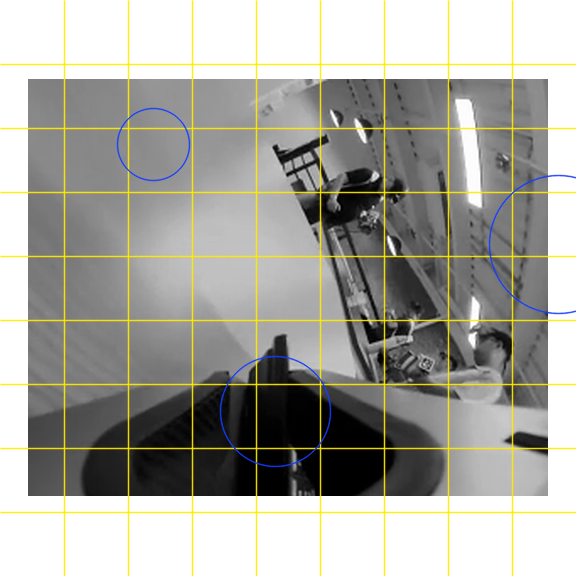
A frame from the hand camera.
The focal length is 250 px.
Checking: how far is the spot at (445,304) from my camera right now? around 473.2 cm
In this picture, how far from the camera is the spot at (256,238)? around 31.0 cm
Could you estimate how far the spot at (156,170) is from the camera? around 14.6 cm
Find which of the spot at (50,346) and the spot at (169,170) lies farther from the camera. the spot at (169,170)
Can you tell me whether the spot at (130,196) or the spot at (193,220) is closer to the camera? the spot at (130,196)
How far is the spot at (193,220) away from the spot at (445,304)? around 557.2 cm
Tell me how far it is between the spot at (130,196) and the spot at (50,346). around 9.0 cm
